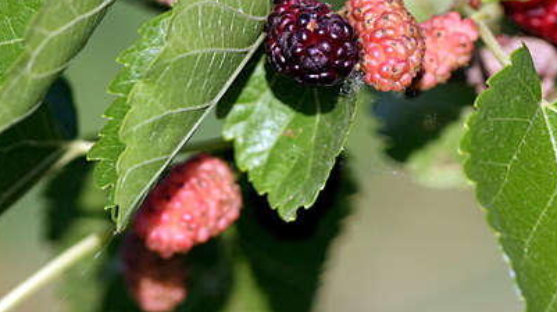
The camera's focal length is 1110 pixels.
The range from the camera to the pink mulberry berry at <385, 38> is 0.15 metres.
